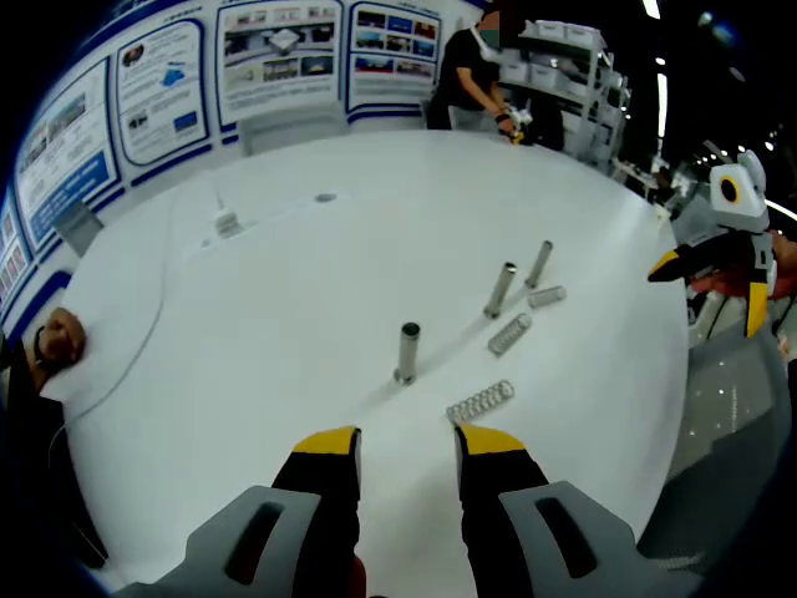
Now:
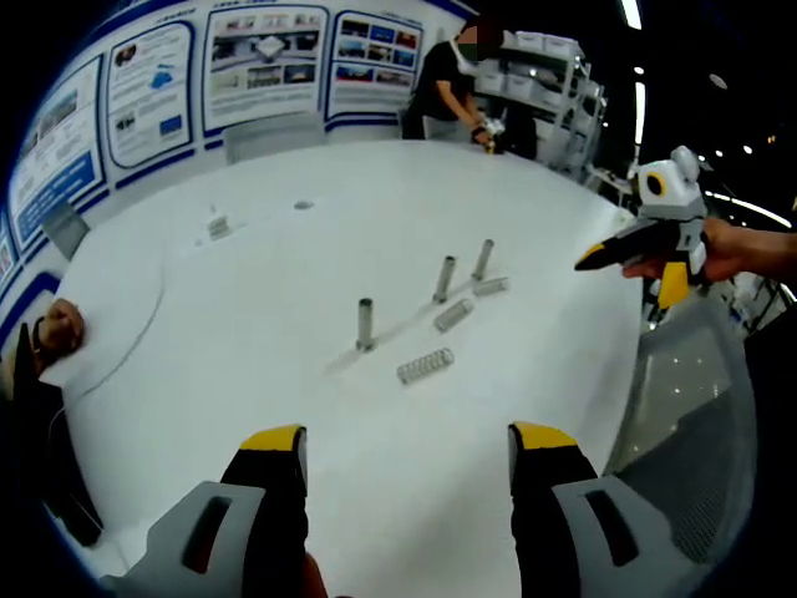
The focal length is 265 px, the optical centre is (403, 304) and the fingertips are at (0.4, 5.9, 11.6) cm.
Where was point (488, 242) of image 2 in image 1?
[547, 244]
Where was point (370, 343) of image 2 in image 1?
[411, 374]
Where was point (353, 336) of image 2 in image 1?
[391, 366]
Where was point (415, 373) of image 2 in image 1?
[468, 413]
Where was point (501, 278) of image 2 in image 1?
[556, 286]
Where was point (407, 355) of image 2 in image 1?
[458, 391]
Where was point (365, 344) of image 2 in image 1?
[405, 376]
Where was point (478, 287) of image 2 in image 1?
[533, 297]
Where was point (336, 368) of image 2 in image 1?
[372, 402]
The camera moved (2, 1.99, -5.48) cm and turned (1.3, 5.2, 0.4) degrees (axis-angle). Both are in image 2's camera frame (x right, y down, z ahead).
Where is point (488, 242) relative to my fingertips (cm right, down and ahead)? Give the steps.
In image 1: (547, 244)
Lens distortion: too large to triangulate
Depth by eye: about 31.0 cm
Right of the camera: about 10.6 cm
Down from the camera: about -7.7 cm
From the fingertips = (right, down, depth) - fingertips = (10.6, -7.7, 31.0) - (0.4, 5.9, 11.6) = (10.2, -13.6, 19.4) cm
Would the fingertips close on that exact spot? no
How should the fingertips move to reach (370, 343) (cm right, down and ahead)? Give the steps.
In image 1: (411, 374)
Lens distortion: small
Corrected for the turn = (411, 374) rotated by (-1.3, -5.2, -0.4) degrees = (387, 381)
Disparity in y = 381 - 343 = 38 px
Pixels from centre = 381 - 304 = 77 px
Depth = (focal length * move down - pixels from centre * move ahead) / disparity = (265 * 1.99 - 77 * (-5.48)) / 38 = (527.35 - (-421.96)) / 38 = 949.31 / 38 = 25.0 cm
Right of the camera = (x - centre x) * depth / focal length = (370 - 403) * 25.0 / 265 = -3.1 cm
Down from the camera = (y - centre y) * depth / focal length = (343 - 304) * 25.0 / 265 = 3.7 cm
From the fingertips = (right, down, depth) - fingertips = (-3.1, 3.7, 25.0) - (0.4, 5.9, 11.6) = (-3.5, -2.2, 13.4) cm
Would the fingertips close on that exact spot? no
